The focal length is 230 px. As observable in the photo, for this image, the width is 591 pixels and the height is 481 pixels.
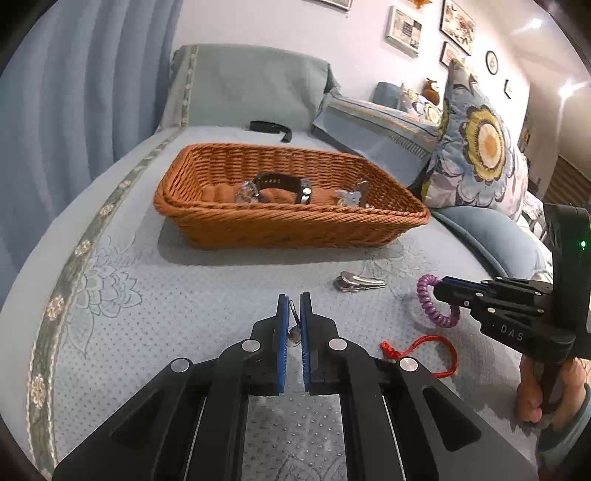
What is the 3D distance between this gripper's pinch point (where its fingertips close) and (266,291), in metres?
0.060

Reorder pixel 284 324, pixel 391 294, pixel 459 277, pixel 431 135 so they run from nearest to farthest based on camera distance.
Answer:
pixel 284 324
pixel 391 294
pixel 459 277
pixel 431 135

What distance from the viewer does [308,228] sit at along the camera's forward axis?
20.8cm

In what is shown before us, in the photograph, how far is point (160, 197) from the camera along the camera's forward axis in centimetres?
16.0

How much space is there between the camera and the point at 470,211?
15.53 inches

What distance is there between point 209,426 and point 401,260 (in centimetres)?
26.7

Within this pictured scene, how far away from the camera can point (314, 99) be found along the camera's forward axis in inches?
38.33

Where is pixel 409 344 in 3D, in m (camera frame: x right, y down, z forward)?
(0.097, 0.084, 0.161)

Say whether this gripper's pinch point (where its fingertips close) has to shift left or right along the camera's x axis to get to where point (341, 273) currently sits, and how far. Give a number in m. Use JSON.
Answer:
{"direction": "right", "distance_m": 0.042}

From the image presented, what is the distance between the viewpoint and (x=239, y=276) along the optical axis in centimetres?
19.3

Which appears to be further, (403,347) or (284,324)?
(403,347)

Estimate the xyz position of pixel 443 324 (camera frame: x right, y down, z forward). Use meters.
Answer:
(0.135, 0.072, 0.165)

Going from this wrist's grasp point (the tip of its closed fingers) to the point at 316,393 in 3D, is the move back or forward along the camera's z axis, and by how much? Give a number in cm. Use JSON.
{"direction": "back", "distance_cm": 6.6}

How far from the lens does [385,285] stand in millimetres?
215

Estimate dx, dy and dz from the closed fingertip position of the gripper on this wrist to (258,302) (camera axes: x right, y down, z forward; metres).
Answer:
(-0.028, 0.011, 0.044)

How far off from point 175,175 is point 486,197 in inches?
24.68

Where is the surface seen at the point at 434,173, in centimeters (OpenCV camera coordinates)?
(31.4, -15.9, 42.1)

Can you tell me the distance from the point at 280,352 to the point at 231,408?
0.032 m

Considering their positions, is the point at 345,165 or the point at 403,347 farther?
the point at 345,165

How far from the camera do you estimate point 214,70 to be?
782 mm

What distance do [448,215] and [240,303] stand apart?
47.6 cm

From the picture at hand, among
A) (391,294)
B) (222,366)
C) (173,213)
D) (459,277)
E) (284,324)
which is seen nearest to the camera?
(222,366)

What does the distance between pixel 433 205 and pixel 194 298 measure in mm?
501

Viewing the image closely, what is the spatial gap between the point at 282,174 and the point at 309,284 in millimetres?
129

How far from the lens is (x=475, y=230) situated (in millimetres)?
366

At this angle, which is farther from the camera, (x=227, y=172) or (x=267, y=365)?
(x=227, y=172)

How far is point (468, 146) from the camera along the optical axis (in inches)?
13.81
